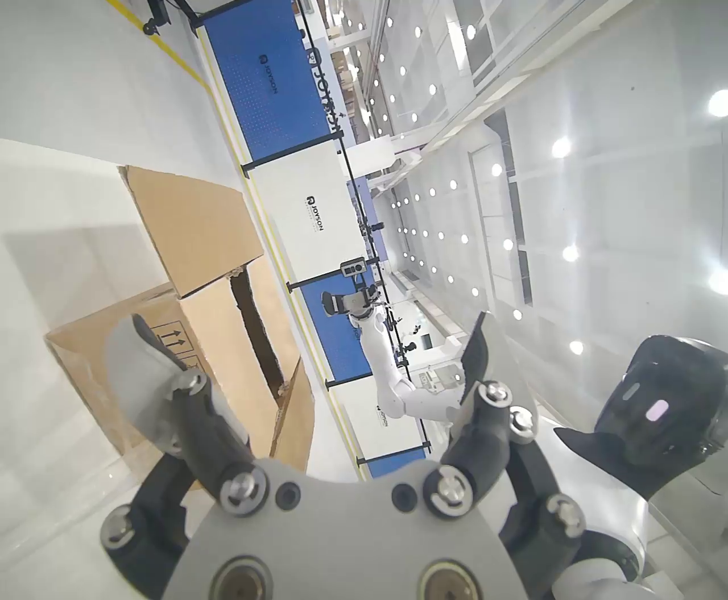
greater camera distance (the point at (320, 466), the point at (185, 170)) = point at (320, 466)
the point at (540, 339) depth value (feet) = 16.6
farther item, the point at (149, 507) vs the point at (281, 161) = point at (281, 161)
range the point at (185, 170) to the point at (281, 161) (feet) = 4.3
the point at (212, 167) depth estimate (feet) = 7.2
estimated depth of the point at (307, 21) (feet) = 8.3
3D dist the point at (307, 21) to the point at (212, 167) (feet) = 6.1
